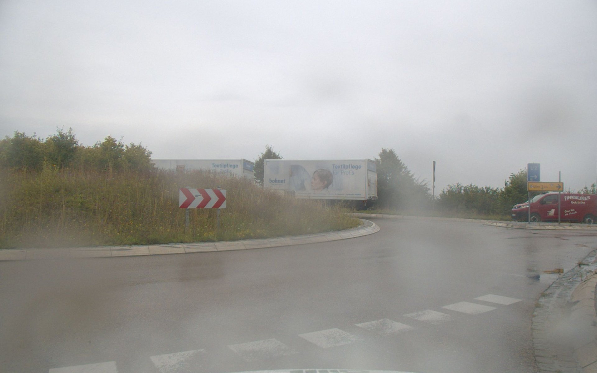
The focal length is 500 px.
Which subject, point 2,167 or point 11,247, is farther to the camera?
point 2,167

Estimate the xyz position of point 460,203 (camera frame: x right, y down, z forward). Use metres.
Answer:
(13.19, 1.61, 42.18)

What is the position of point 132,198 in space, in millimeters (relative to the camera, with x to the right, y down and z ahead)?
(-4437, 371, 13068)

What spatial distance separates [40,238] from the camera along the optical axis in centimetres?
1094

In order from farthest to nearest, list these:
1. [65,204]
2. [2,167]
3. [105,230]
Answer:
[2,167], [65,204], [105,230]

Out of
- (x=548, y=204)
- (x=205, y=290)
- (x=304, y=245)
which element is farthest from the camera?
(x=548, y=204)

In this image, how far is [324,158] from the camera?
1310 inches

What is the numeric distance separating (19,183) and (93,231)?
5474 mm

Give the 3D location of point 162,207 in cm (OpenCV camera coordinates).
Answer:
(-391, 63, 1396)

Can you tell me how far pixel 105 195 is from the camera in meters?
15.0

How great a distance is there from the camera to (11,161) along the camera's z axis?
18.9 metres

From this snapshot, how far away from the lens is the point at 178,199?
13.3m

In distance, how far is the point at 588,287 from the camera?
7500mm

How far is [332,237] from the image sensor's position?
14.8 meters

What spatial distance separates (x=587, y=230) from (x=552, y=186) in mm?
3353

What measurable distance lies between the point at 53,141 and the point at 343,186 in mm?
17988

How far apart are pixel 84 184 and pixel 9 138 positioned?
6.60 metres

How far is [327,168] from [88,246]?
76.1 ft

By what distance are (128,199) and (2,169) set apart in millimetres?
4856

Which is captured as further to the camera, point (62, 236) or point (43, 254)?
point (62, 236)

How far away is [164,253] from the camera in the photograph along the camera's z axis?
1093 cm

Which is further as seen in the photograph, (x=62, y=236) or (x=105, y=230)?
(x=105, y=230)

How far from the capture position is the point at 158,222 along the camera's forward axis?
13.3m
